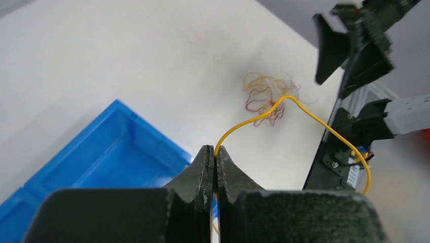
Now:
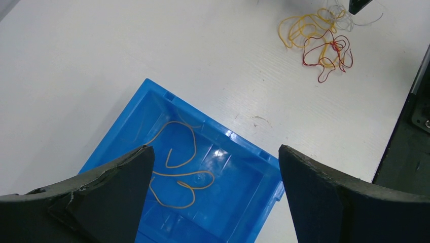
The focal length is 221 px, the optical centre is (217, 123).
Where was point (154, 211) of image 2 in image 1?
hidden
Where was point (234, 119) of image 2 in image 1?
[186, 145]
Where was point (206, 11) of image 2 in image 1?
[171, 57]
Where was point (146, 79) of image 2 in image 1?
[116, 99]
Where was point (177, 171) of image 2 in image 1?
hidden
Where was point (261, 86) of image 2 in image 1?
[211, 122]
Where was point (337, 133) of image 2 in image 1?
[269, 166]
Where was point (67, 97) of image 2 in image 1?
[28, 110]
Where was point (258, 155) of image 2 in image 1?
hidden
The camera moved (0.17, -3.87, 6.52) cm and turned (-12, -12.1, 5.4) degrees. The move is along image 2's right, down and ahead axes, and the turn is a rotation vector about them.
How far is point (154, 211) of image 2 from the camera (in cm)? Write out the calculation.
In image 1: hidden, so can't triangulate
Estimated depth ≈ 33.0 cm
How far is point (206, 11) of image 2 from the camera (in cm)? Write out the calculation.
In image 1: (171, 57)
Lens distortion: small
Without the rotation = (171, 57) rotated by (12, 12.1, -5.4) degrees = (208, 8)
Disparity in y = 8 − 11 = -3 px, too small to triangulate
Estimated depth ≈ 41.3 cm
